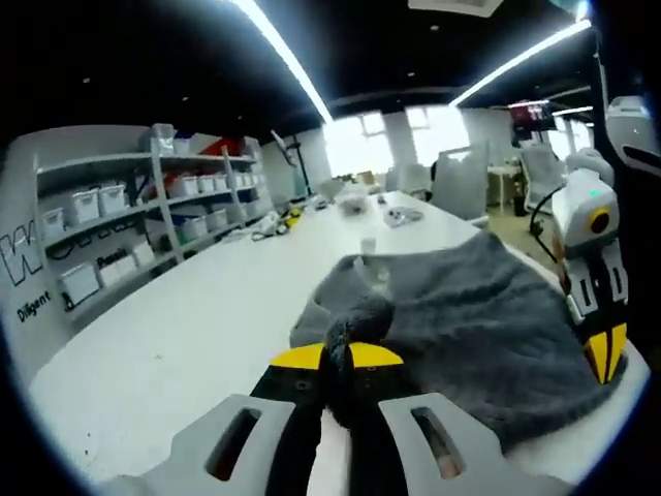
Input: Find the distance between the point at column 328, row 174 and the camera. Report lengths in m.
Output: Approx. 5.626 m
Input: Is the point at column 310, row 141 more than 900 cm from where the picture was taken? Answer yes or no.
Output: No
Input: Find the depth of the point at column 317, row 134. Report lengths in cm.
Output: Approx. 538.8 cm
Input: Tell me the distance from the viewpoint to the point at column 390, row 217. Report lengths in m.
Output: Approx. 0.650 m
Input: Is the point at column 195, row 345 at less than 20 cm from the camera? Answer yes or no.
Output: No
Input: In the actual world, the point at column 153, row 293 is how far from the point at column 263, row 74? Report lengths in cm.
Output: Approx. 340.9 cm
